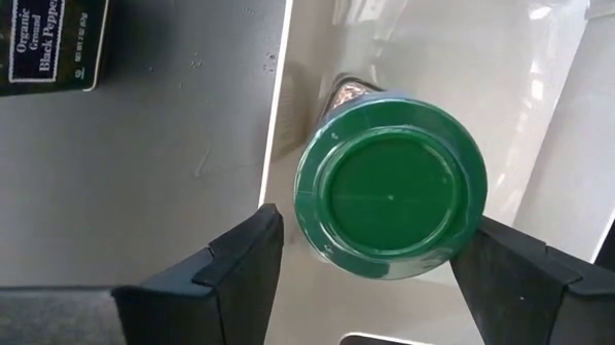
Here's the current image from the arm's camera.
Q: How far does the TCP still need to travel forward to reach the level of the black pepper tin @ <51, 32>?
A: 0.057 meters.
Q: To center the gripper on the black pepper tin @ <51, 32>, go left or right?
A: Left.
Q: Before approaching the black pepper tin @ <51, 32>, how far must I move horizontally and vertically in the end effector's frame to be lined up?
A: 0.132 meters left and 0.060 meters up.
